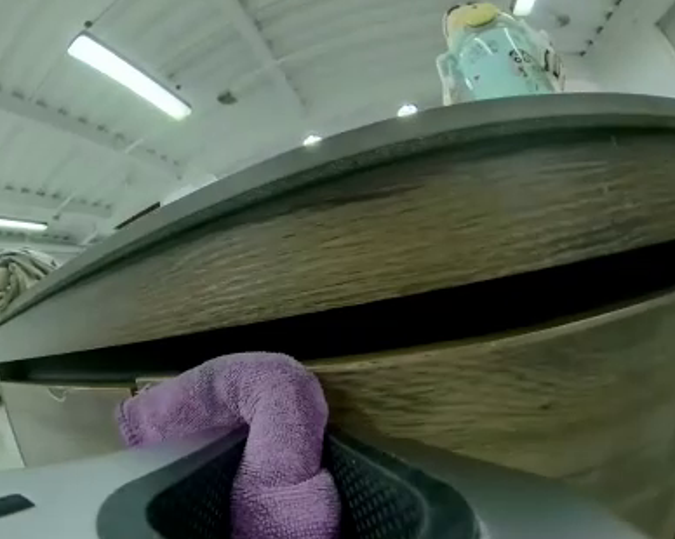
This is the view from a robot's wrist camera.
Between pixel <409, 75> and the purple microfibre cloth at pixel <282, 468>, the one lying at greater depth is pixel <409, 75>.
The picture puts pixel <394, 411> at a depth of 10 centimetres.
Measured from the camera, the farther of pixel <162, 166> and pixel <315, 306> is pixel <162, 166>.
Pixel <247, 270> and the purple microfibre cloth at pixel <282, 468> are 8 centimetres apart.
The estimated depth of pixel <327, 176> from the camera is 11 centimetres.
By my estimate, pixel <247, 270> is 11 centimetres from the camera.
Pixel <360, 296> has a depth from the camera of 10 centimetres.
